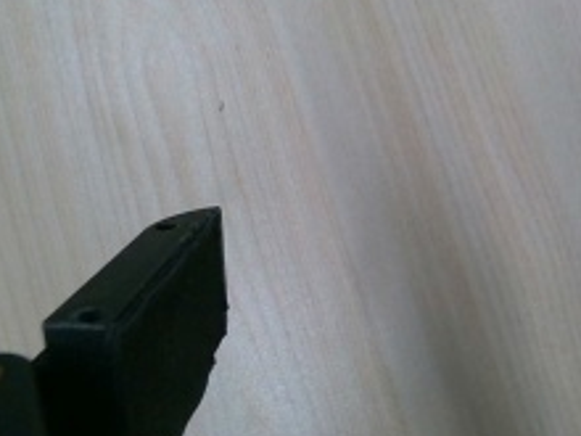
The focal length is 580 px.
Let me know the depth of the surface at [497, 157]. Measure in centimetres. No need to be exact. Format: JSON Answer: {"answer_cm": 15}
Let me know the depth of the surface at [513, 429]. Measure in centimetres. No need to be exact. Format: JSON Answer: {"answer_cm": 14}
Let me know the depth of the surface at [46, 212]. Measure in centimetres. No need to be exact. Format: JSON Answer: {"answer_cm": 18}
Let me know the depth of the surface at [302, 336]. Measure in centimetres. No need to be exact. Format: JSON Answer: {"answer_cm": 16}
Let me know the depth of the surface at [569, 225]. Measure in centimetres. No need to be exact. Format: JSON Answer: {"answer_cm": 14}
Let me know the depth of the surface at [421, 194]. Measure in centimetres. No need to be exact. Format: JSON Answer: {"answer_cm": 15}
